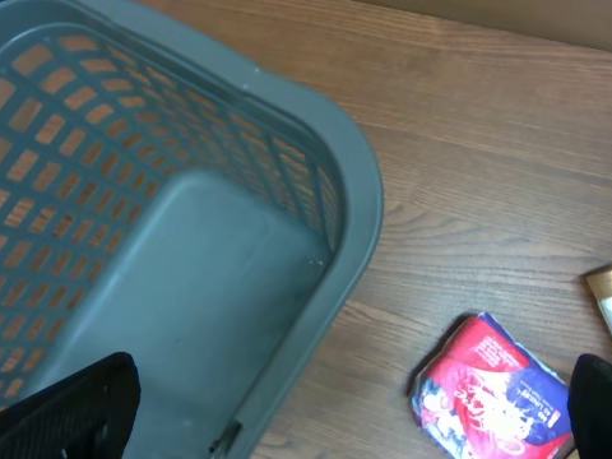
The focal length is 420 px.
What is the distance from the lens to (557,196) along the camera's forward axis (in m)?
0.45

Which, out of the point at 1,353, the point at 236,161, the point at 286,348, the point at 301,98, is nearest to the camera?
the point at 286,348

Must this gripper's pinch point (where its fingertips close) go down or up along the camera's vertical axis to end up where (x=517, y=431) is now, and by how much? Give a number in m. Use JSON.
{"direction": "down", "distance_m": 0.150}

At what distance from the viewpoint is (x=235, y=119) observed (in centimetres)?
27.2

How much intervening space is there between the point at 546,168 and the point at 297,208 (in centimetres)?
29.6

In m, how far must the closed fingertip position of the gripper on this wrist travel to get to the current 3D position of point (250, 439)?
0.12

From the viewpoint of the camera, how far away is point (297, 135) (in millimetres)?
230

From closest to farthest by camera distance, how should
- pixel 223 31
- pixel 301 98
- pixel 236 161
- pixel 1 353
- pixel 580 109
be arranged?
pixel 301 98 → pixel 236 161 → pixel 1 353 → pixel 580 109 → pixel 223 31

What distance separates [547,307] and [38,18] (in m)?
0.51

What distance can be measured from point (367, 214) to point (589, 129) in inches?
16.37

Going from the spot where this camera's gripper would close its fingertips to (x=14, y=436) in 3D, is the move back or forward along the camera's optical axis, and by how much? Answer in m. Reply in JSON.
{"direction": "back", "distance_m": 0.031}

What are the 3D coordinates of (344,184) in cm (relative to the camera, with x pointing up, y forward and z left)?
(2.2, 20.4, -2.0)

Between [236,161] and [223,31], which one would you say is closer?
[236,161]

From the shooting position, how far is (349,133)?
0.685 feet

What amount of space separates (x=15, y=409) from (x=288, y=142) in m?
0.20

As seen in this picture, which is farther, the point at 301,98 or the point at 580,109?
the point at 580,109

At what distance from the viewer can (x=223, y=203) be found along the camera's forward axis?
494 mm

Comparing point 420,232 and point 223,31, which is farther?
point 223,31

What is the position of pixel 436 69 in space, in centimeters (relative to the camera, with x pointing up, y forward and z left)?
(20.2, 50.8, -16.5)

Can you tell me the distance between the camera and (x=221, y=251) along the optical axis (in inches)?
19.05

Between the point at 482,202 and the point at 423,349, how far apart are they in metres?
0.18

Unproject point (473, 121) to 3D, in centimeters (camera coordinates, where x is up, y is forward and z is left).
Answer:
(13.1, 48.5, -20.4)

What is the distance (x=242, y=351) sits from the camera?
0.46m

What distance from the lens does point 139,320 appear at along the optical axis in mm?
483

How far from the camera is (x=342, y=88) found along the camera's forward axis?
1.725ft

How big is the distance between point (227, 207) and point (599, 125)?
0.45 meters

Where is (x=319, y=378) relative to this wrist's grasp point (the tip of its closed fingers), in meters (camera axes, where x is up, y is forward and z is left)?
(-0.130, 0.364, -0.007)
